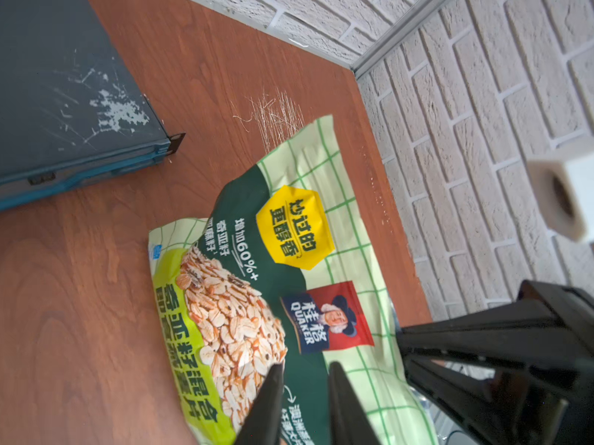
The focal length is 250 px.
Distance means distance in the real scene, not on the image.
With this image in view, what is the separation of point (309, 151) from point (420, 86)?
59.4cm

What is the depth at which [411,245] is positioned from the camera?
65.8 cm

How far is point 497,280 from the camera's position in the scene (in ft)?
1.734

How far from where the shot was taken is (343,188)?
5.09 inches

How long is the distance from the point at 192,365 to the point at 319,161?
0.168m

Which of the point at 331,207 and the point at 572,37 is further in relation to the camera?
the point at 572,37

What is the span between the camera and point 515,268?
1.642ft

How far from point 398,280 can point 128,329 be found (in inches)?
19.80

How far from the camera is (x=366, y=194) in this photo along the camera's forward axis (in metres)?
0.578

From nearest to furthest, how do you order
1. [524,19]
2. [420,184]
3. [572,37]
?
[572,37] < [524,19] < [420,184]

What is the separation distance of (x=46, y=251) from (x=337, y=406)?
0.261 meters

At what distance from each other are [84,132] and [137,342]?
174mm

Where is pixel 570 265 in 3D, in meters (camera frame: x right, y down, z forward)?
(0.511, 0.075, 0.439)

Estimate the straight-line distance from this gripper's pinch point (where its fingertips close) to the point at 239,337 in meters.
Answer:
0.086

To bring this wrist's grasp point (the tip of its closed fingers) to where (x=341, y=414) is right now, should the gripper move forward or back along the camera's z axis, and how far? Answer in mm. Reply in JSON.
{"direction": "back", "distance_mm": 29}

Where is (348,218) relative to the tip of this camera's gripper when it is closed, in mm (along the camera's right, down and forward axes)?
(22, -55, 35)

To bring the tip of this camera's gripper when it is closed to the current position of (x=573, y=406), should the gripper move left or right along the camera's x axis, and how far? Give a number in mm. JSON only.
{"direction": "right", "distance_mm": 108}

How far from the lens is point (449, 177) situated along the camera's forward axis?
56.8 cm

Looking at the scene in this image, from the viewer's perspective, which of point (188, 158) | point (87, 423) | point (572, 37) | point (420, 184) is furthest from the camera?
point (420, 184)

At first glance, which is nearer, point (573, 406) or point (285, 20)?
point (573, 406)

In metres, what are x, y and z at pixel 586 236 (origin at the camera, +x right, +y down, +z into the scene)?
(0.109, 0.005, 0.089)

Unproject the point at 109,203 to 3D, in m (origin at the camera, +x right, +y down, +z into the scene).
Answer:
(-0.180, -0.017, 0.250)

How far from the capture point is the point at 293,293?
0.485ft

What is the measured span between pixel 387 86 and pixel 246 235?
64.8cm

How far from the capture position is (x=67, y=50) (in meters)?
0.223

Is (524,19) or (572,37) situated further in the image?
(524,19)

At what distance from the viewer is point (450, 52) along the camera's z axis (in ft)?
1.749
